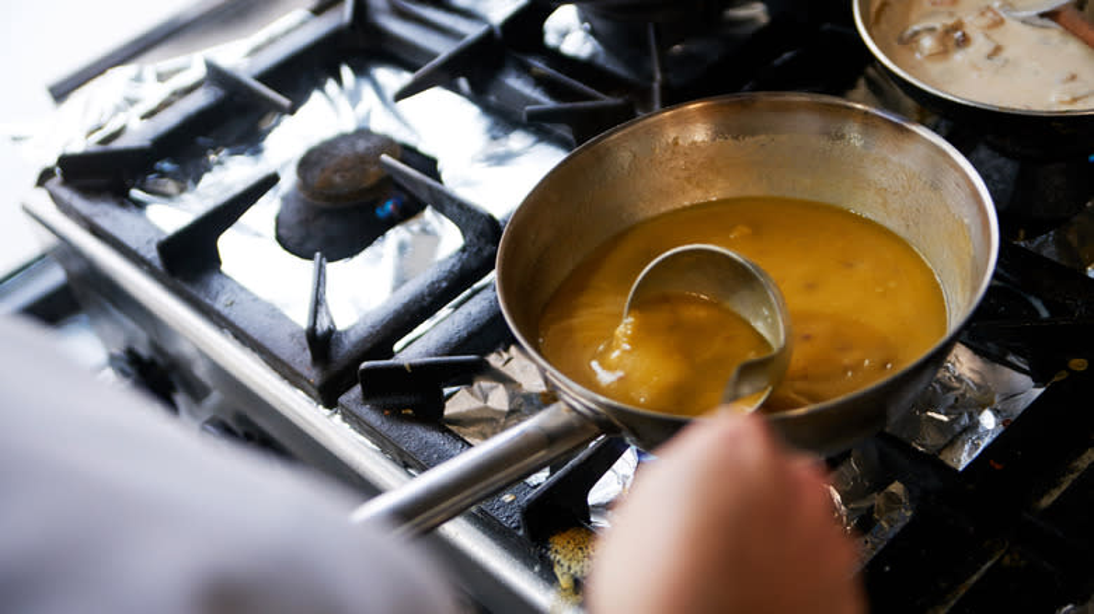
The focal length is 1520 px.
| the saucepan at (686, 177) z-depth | 0.821 metres. |
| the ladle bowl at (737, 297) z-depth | 0.738 metres. |
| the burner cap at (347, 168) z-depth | 0.980 metres. |
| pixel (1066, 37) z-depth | 0.890 metres. |
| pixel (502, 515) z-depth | 0.760 metres. |
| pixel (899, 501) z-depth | 0.733 metres. |
